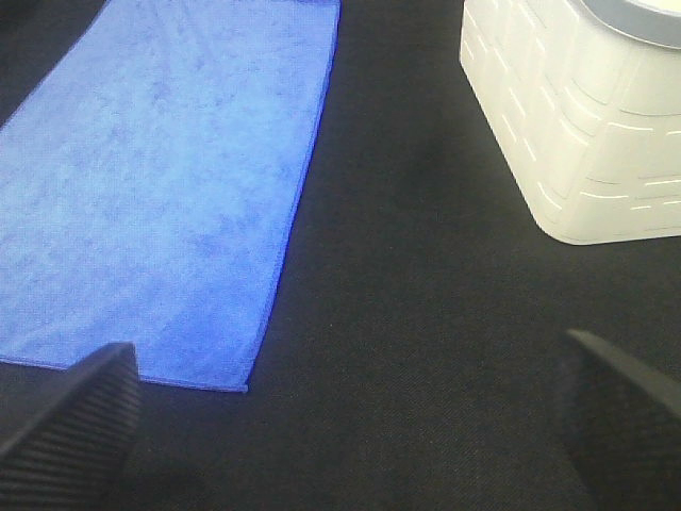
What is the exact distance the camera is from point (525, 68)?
40.3 cm

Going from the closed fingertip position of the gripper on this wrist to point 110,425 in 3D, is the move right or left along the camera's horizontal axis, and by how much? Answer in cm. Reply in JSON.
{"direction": "left", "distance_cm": 4.5}

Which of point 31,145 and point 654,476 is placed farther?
point 31,145

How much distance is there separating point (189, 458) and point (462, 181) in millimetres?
319

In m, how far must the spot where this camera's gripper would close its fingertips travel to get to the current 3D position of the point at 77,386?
0.053

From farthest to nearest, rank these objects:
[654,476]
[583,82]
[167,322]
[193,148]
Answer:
[193,148], [167,322], [583,82], [654,476]

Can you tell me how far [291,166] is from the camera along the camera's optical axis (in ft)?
1.641

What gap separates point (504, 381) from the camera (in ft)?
1.223

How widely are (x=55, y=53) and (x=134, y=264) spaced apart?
323 millimetres

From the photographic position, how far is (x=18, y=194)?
476 millimetres

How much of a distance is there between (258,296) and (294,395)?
8.5cm

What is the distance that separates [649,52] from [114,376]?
11.21 inches

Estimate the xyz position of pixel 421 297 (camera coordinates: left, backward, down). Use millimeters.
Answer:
(-63, -414, 47)

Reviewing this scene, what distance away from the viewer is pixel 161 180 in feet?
1.602

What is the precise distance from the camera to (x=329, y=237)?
44.9cm

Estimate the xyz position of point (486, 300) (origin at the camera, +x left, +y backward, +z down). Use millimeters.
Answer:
(-113, -412, 49)

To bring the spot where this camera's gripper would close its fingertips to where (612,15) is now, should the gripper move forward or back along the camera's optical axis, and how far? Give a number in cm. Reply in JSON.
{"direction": "forward", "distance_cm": 14.7}

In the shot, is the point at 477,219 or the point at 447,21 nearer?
the point at 477,219

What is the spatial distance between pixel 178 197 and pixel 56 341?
15.2 cm

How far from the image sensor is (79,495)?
0.094m

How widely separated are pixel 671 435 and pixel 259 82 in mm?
550

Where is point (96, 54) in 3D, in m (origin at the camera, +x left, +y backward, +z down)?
(0.273, -0.601, -0.204)

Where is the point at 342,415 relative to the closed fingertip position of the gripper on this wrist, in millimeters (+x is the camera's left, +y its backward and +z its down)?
(-1, -238, 88)

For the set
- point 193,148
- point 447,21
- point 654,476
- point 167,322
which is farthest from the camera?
point 447,21

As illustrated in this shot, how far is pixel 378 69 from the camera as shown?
1.940ft

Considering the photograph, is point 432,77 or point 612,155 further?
point 432,77

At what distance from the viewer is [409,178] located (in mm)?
492
